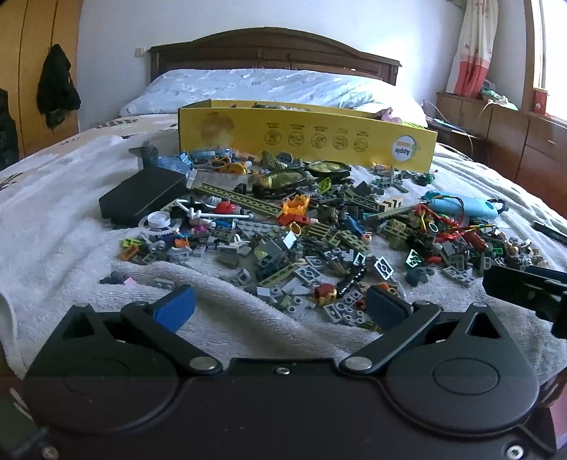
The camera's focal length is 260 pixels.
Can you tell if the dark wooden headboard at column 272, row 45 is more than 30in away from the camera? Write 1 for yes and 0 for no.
1
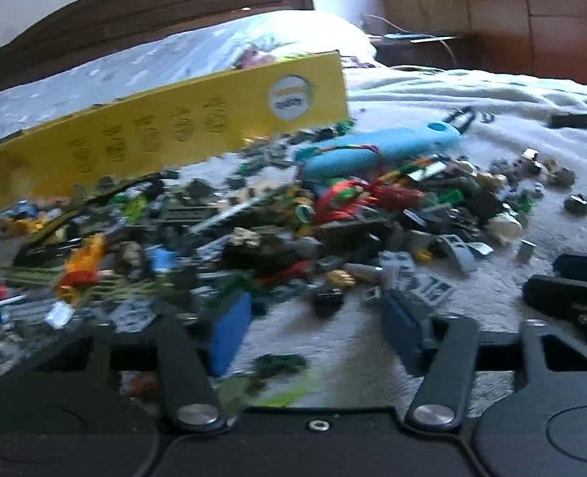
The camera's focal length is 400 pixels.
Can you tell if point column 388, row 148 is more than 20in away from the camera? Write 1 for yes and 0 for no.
0
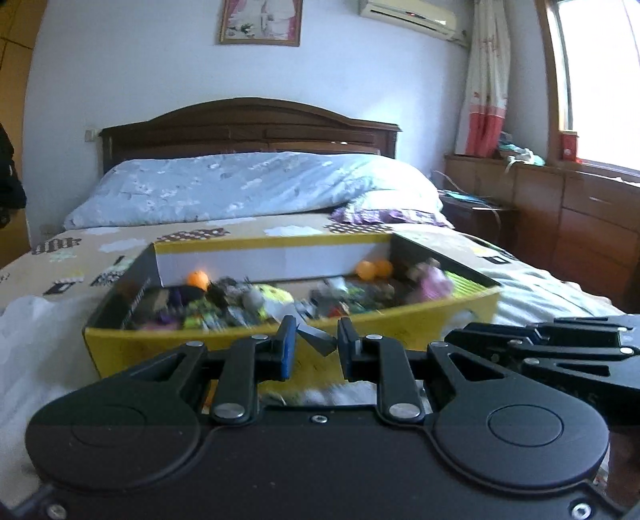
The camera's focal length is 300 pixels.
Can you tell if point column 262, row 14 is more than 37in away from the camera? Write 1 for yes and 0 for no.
1
